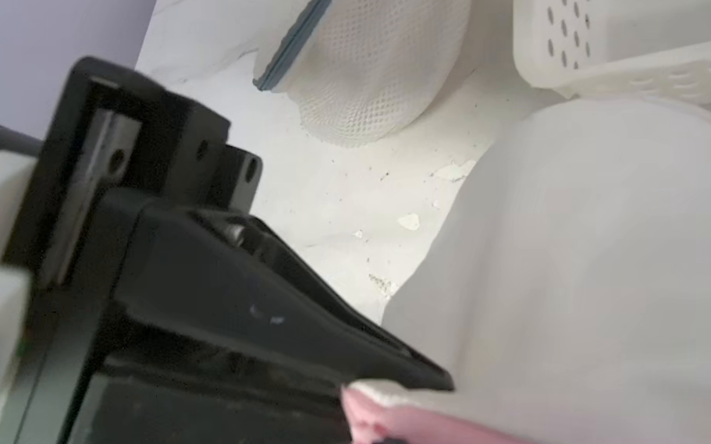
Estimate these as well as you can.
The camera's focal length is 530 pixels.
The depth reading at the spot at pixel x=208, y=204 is 159mm.
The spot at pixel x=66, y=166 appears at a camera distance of 114mm.
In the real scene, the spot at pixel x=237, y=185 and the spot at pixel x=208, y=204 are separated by 10mm, point to point.
